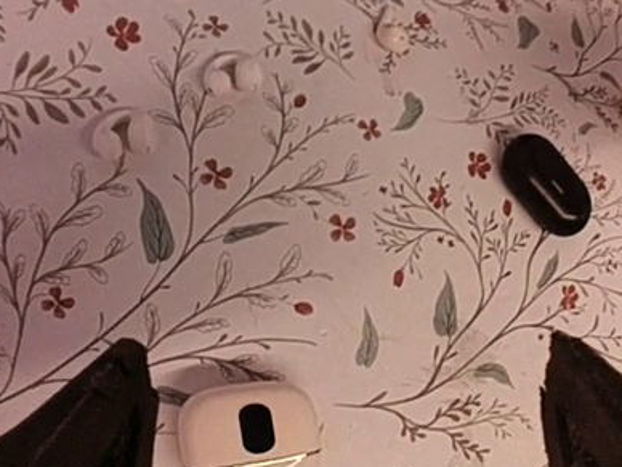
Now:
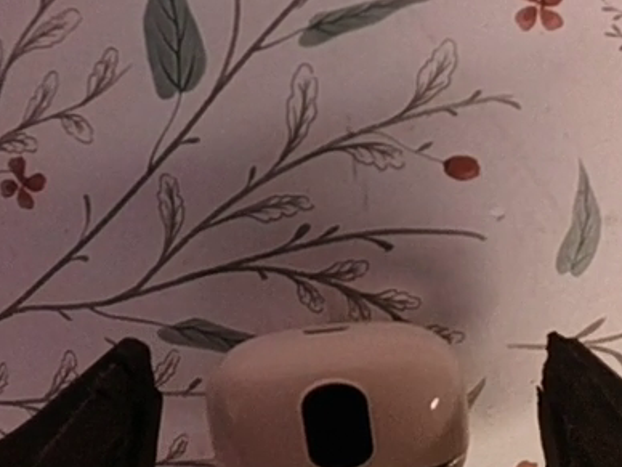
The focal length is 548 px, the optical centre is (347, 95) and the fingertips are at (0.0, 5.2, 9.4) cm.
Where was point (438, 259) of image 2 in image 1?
[293, 355]
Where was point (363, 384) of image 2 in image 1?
[269, 404]
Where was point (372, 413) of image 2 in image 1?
[274, 421]
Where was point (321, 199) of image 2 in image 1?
[233, 321]
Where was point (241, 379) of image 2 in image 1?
[201, 403]
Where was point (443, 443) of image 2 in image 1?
[313, 440]
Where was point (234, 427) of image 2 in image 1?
[197, 431]
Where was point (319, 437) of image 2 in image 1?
[247, 433]
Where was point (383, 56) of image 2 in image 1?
[264, 251]
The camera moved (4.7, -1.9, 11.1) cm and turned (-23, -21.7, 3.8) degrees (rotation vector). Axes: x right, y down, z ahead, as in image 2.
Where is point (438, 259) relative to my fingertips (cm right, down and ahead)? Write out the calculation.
Match in image 1: (293, 355)
Lens distortion: too large to triangulate
Estimated depth ≈ 11.6 cm
Right of the camera = (x - centre x) · depth / focal length = (438 - 347) · 11.6 / 548 = 1.9 cm
Down from the camera = (y - centre y) · depth / focal length = (259 - 95) · 11.6 / 548 = 3.5 cm
Offset = (right, down, depth) - fingertips = (1.9, 3.5, 11.6) - (0.0, 5.2, 9.4) = (1.9, -1.7, 2.2) cm
Between the fingers? no
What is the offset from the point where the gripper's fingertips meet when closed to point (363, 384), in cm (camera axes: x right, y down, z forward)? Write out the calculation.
Match in image 1: (269, 404)
Lens distortion: too large to triangulate
Estimated depth ≈ 9.1 cm
Right of the camera ≈ 0.3 cm
Down from the camera ≈ 5.3 cm
Offset = (right, down, depth) - fingertips = (0.3, 5.3, 9.1) - (0.0, 5.2, 9.4) = (0.3, 0.1, -0.3) cm
Between the fingers? yes
